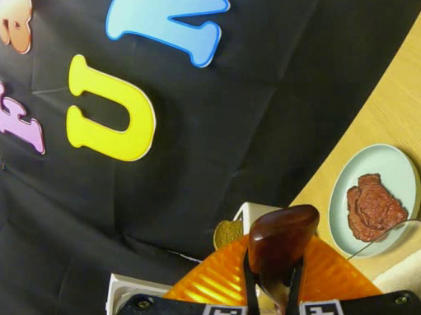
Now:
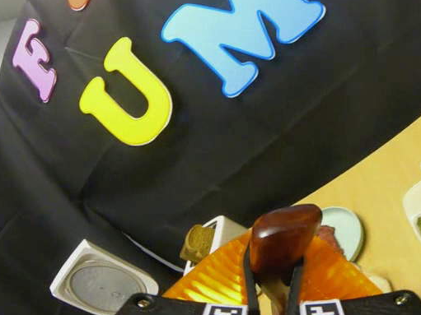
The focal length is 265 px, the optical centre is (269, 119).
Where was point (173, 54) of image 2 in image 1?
[128, 49]
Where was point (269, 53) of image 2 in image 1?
[223, 4]
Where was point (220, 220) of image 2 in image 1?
[245, 209]
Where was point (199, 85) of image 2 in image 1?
[167, 68]
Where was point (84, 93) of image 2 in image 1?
[68, 128]
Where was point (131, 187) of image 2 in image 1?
[156, 203]
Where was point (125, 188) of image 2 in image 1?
[152, 207]
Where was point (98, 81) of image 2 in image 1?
[74, 109]
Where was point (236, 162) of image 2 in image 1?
[245, 137]
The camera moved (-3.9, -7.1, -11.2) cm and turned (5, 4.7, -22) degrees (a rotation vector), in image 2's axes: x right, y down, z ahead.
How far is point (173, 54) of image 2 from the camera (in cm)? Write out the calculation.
Match in image 1: (128, 49)
Lens distortion: too large to triangulate
Depth ≈ 66.5 cm
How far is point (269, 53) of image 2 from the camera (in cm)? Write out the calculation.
Match in image 1: (223, 4)
Lens distortion: too large to triangulate
Depth ≈ 63.8 cm
